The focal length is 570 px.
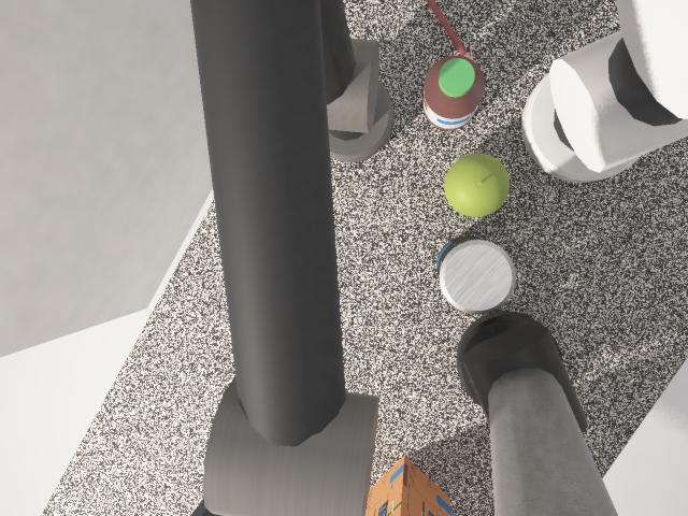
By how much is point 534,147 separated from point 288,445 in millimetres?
419

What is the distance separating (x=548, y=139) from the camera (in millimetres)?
562

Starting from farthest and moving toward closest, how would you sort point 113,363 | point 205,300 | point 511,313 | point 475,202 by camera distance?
point 113,363 → point 205,300 → point 511,313 → point 475,202

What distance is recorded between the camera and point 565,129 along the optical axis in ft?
1.558

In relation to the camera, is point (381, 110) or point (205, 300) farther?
point (205, 300)

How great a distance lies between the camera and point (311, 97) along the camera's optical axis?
23.7 centimetres

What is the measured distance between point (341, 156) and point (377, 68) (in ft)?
0.462

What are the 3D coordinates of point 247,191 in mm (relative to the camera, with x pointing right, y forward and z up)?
(-40, 237, 28)

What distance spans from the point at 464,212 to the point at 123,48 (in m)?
0.647

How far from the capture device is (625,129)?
1.301 feet

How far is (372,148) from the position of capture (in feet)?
1.930

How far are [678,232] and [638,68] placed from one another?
0.342 meters

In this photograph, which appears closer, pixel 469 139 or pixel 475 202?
pixel 475 202

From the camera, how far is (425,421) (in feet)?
2.083

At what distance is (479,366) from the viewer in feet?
1.587

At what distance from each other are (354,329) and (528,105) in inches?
11.71

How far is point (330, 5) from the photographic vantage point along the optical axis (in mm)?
315

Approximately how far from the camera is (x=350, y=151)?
59.0cm

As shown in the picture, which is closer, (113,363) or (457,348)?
(457,348)

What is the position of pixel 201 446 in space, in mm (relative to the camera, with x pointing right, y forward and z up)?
(-169, 674, -223)

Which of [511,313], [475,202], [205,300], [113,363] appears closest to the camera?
[475,202]

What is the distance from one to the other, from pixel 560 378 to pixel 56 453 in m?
1.706

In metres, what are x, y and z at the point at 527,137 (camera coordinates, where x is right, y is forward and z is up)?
(0.185, 0.573, 0.122)
